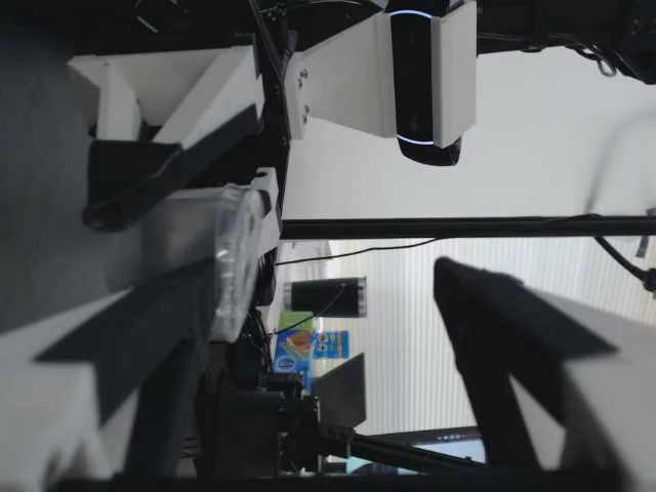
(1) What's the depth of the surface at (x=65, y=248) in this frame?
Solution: I'd estimate 43.0 cm.
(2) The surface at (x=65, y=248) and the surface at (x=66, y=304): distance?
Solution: roughly 3.7 cm
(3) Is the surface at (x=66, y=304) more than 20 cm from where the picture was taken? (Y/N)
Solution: Y
